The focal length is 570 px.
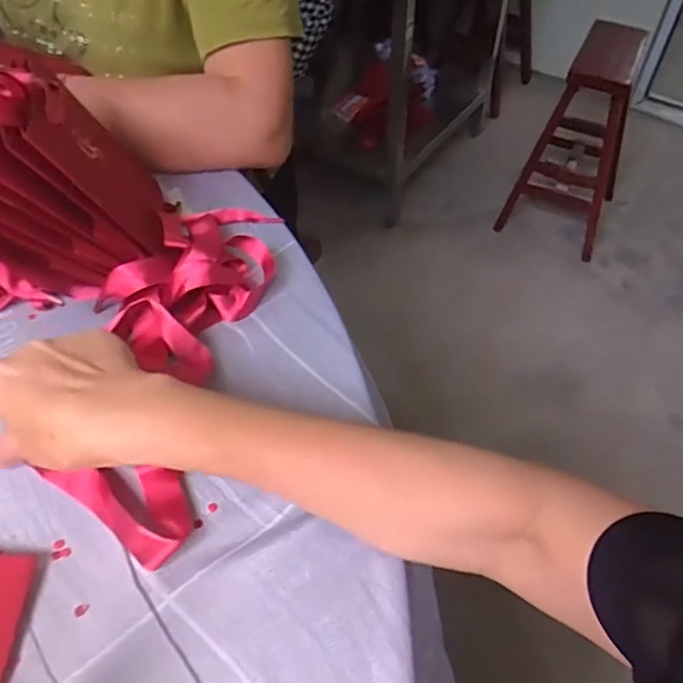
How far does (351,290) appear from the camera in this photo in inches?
79.14

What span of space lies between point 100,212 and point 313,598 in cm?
28.2

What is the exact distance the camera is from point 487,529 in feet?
0.923

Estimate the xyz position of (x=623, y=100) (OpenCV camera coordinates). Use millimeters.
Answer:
(706, -603, 1393)

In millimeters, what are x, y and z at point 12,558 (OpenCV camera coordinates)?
(-173, 115, 311)

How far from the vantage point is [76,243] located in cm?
40.0

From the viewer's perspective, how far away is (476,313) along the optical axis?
73.15 inches

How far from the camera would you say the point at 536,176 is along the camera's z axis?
162.9 centimetres

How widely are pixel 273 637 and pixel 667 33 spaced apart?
2.420m

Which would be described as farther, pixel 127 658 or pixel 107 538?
pixel 107 538

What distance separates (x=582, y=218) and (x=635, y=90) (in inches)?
41.41

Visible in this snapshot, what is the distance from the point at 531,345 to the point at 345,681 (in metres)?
1.632

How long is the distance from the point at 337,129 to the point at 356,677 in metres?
1.643

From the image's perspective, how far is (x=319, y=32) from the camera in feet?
4.995

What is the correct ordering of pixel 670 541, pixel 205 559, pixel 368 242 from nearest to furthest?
pixel 670 541 → pixel 205 559 → pixel 368 242

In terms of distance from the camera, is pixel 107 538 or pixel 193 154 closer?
pixel 107 538

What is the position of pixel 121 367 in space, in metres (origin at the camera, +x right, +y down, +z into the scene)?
(-0.113, 0.014, 0.302)

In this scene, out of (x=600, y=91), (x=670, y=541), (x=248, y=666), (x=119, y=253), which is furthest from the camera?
(x=600, y=91)

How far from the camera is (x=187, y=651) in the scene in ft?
0.929

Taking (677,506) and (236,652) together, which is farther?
(677,506)

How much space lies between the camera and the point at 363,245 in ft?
6.221

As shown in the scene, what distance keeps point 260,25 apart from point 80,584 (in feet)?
1.514

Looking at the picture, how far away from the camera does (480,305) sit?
72.90 inches
